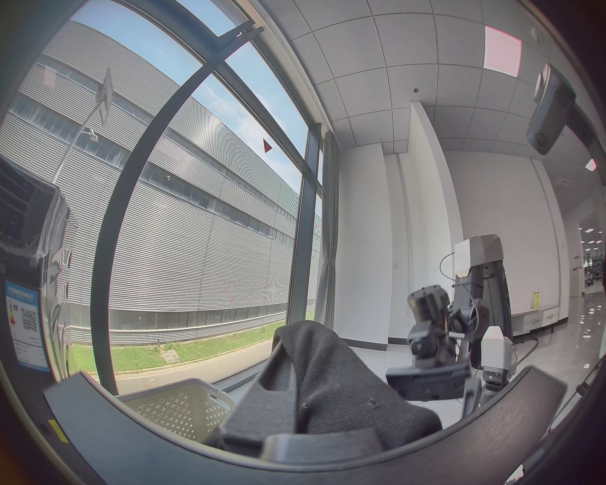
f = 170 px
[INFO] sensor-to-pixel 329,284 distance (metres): 1.77
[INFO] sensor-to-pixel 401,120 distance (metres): 1.74
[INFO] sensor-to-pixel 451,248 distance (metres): 1.03
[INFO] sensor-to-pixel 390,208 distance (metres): 2.16
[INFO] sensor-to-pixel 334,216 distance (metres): 1.90
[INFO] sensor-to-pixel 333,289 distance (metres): 1.79
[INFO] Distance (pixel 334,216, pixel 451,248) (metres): 1.24
